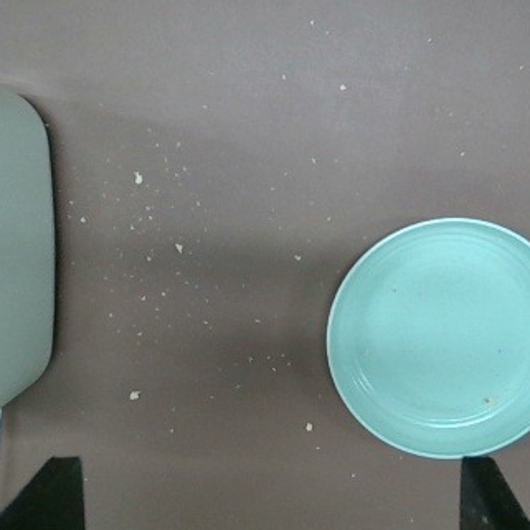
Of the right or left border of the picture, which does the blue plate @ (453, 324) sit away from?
left

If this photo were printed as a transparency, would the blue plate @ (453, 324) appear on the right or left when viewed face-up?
right

